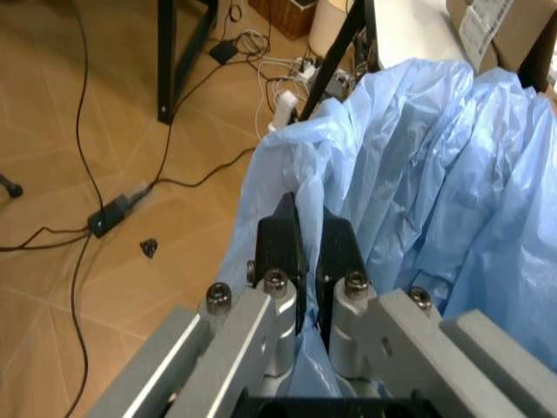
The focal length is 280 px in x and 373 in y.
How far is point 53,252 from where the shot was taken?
818 millimetres

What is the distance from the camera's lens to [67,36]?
1.231 m

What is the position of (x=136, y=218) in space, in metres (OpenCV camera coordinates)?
(-0.484, 0.019, 0.948)

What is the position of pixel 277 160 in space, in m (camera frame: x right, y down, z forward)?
(-0.001, -0.016, 0.118)

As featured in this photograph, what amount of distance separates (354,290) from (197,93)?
1373mm

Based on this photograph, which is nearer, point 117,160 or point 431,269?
point 431,269

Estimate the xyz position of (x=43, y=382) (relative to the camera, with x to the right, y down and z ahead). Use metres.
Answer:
(-0.578, 0.317, 0.681)

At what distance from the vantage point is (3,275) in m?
0.754

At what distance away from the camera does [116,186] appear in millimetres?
977

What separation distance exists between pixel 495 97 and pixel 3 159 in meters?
1.254

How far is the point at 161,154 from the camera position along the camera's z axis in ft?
3.610

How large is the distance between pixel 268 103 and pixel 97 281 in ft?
3.251

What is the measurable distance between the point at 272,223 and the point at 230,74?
58.88 inches

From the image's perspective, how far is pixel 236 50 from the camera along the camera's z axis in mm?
1570

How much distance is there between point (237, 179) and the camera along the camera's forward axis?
3.806 ft

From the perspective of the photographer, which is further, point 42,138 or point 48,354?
point 42,138

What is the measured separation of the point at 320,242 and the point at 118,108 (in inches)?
50.45

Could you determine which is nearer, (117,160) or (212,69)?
(117,160)

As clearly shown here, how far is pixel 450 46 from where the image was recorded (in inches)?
14.05

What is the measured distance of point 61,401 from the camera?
26.67 inches

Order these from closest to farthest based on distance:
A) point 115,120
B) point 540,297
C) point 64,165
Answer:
1. point 540,297
2. point 64,165
3. point 115,120

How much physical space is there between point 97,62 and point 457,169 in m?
1.462

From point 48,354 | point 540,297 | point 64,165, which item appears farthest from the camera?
point 64,165
